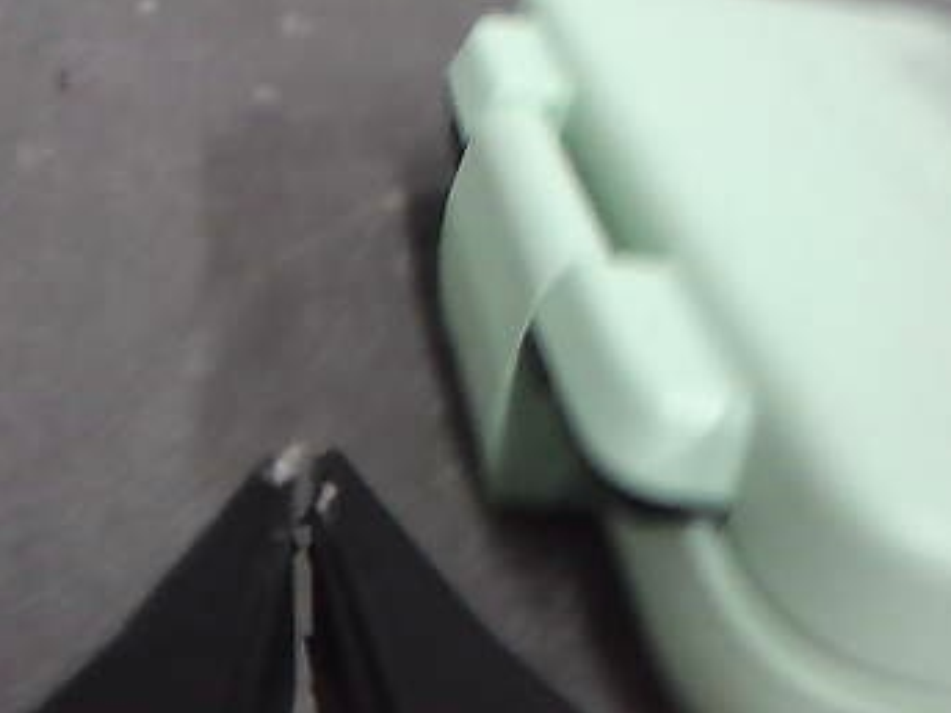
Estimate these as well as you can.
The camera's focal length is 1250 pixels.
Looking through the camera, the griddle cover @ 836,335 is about 24.0 centimetres away.
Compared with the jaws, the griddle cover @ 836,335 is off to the right.
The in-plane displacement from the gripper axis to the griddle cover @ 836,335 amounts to 10.0 centimetres right and 3.8 centimetres down.
